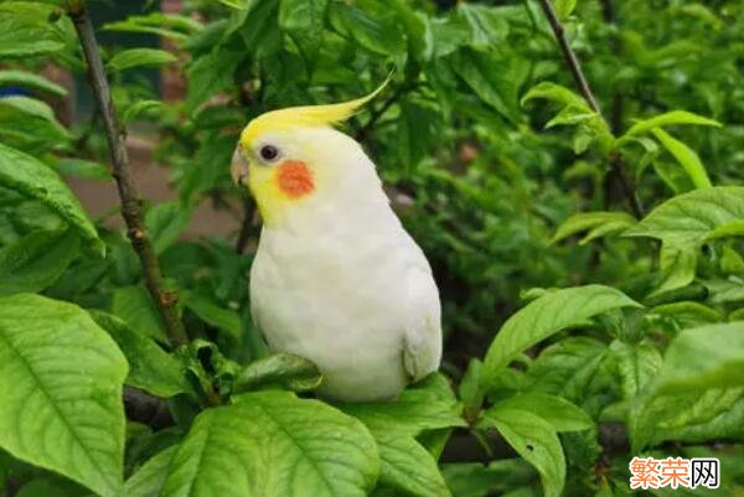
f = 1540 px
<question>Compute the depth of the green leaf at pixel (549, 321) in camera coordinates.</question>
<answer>72 cm.</answer>
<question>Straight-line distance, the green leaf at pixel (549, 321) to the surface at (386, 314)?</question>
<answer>8 cm.</answer>
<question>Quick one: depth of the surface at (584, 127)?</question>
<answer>84 cm.</answer>
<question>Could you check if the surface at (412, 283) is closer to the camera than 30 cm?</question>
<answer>No.</answer>
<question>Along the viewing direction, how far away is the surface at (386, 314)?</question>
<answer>73 cm.</answer>
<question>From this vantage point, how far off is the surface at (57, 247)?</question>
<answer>73 cm.</answer>
